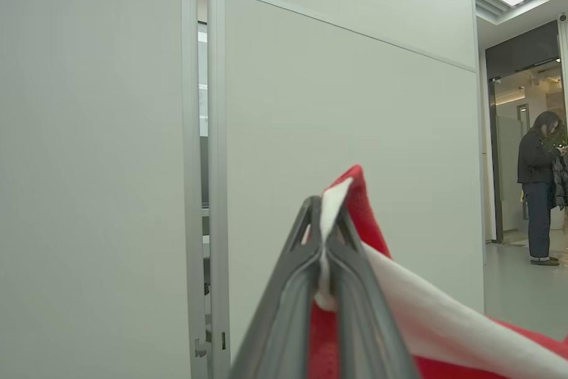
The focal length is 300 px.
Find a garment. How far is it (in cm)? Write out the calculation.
Pixel: (537, 154)
Edges: (537, 182), (539, 135)
Size in pixels = sqrt((539 - 537)^2 + (182 - 135)^2) = 47 px
Real size: about 49.5 cm
Distance = focal length * real size / size in pixels = 300 * 49.5 / 47 = 316.0 cm
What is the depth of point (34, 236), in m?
0.48
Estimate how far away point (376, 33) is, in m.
0.91
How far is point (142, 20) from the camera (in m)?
0.58
